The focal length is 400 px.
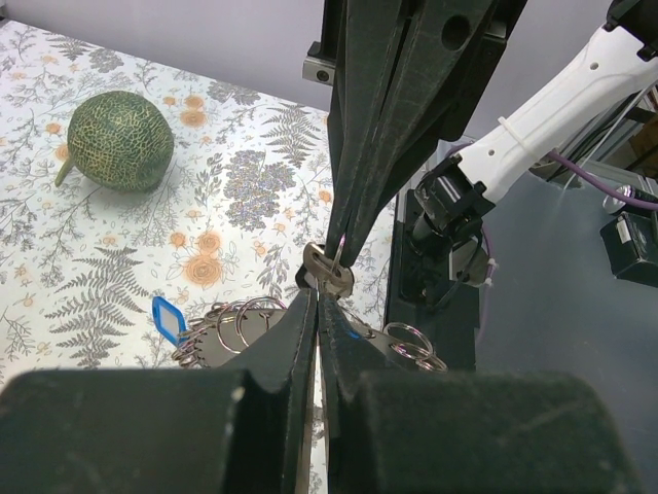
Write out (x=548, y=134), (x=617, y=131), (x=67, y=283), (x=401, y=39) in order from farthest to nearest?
(x=617, y=131) > (x=67, y=283) > (x=548, y=134) > (x=401, y=39)

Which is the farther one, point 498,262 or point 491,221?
point 491,221

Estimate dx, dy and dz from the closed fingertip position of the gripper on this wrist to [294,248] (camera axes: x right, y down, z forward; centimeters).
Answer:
(-3.4, -2.1, 39.6)

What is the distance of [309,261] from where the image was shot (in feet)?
0.50

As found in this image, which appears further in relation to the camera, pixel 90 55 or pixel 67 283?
pixel 90 55

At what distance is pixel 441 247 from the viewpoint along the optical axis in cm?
55.5

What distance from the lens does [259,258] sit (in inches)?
20.69

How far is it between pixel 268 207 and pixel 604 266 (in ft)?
1.80

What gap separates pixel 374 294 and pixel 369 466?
50.6 centimetres

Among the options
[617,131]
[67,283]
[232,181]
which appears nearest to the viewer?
[67,283]

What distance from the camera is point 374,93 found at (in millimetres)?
129

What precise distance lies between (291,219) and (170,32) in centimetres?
41.7

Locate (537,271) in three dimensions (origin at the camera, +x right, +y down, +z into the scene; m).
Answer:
(0.332, 0.031, 0.616)

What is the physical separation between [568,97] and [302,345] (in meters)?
0.43

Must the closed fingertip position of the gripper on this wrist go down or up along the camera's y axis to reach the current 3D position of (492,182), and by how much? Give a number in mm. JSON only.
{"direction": "up", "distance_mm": 94}

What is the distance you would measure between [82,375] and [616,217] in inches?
32.01

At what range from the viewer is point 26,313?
16.88 inches

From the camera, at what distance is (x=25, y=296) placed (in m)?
0.44

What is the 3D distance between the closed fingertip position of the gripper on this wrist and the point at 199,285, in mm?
369

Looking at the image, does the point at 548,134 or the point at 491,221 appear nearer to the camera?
the point at 548,134

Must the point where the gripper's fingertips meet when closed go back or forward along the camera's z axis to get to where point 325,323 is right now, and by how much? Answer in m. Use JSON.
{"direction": "back", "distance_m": 0.041}

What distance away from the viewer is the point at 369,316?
0.51m

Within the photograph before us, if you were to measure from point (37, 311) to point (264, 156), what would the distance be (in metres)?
0.36

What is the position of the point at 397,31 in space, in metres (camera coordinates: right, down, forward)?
(0.024, -0.068, 0.124)

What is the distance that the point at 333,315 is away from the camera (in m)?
0.12

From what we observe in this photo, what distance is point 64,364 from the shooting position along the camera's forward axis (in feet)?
1.34

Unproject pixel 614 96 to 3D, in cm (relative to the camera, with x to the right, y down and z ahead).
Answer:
(28.6, -15.0, 38.8)
